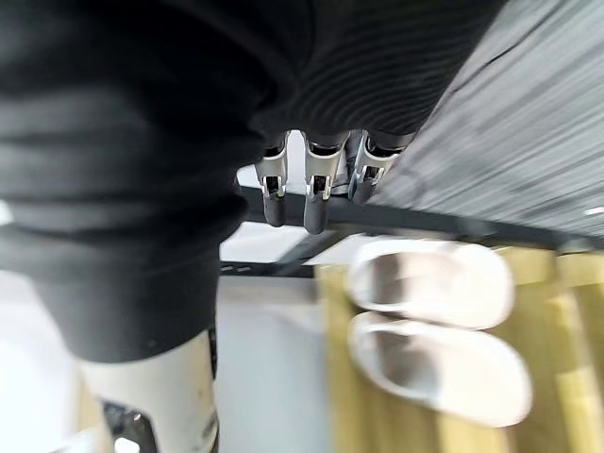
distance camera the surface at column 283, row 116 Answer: 6.8 cm
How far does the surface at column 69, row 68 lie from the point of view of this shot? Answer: 3.1 cm
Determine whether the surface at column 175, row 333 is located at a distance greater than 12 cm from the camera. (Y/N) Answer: N
